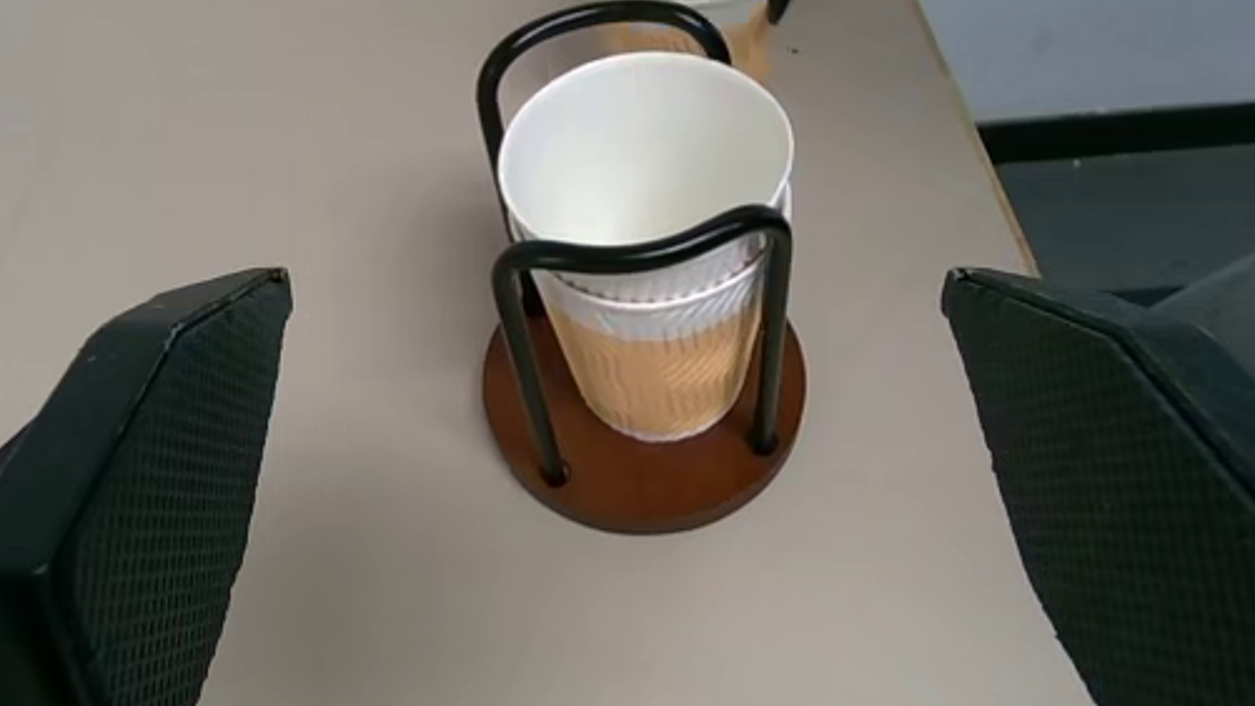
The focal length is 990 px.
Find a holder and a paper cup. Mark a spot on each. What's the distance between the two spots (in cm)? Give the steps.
Holder: at (617, 484), depth ≈ 29.3 cm
Paper cup: at (640, 146), depth ≈ 28.0 cm
Offset in the image plane ≈ 9.9 cm
Depth offset = 29.3 - 28.0 = 1.3 cm
Distance = sqrt(offset in the image plane^2 + depth offset^2) = sqrt(9.9^2 + 1.3^2) = 10.0 cm
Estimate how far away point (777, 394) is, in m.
0.28
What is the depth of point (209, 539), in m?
0.08
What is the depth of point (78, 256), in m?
0.40
